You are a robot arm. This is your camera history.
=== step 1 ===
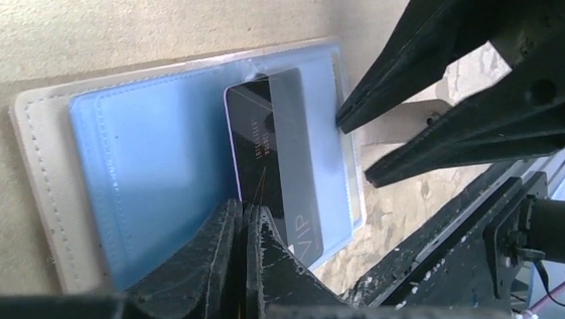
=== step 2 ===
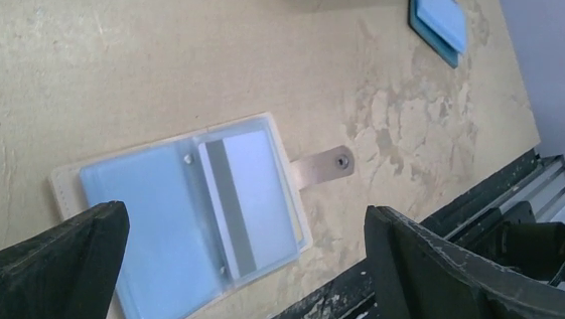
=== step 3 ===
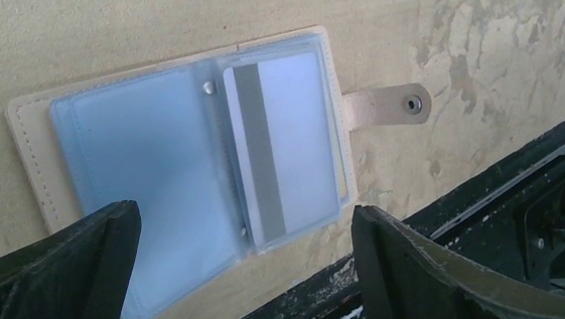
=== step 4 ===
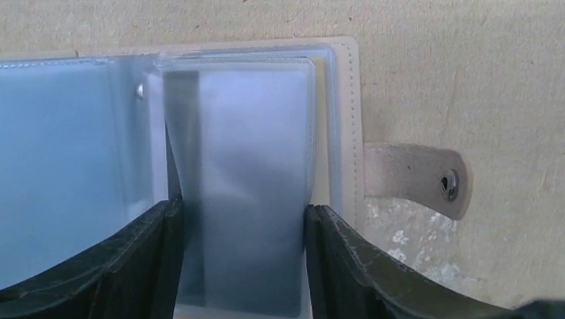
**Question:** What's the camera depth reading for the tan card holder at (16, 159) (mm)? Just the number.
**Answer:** 149

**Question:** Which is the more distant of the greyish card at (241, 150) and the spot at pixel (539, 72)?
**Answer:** spot at pixel (539, 72)

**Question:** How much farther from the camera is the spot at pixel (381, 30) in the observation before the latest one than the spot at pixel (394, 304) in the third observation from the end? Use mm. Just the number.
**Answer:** 150

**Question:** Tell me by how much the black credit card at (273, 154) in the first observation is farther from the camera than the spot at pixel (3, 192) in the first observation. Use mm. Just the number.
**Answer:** 52

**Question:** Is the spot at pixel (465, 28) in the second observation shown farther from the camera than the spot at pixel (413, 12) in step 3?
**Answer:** yes

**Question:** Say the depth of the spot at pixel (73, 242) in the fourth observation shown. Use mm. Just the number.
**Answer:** 158

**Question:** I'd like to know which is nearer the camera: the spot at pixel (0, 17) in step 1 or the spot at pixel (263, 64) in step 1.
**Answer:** spot at pixel (0, 17) in step 1

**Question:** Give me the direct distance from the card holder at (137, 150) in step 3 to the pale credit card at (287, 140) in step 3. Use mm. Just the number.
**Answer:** 74

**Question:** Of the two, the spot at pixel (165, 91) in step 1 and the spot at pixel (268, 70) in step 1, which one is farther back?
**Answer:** spot at pixel (268, 70) in step 1

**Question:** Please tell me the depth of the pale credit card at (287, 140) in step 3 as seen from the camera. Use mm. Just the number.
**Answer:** 214

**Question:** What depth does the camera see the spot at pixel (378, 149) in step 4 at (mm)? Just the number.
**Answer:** 174

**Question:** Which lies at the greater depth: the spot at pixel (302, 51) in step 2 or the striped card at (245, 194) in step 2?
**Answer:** spot at pixel (302, 51) in step 2

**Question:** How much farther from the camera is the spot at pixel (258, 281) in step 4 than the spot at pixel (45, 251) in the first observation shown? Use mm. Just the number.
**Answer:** 29

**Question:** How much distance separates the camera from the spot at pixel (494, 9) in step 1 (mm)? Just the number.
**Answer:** 174

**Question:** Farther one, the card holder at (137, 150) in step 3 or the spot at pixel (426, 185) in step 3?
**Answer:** spot at pixel (426, 185) in step 3

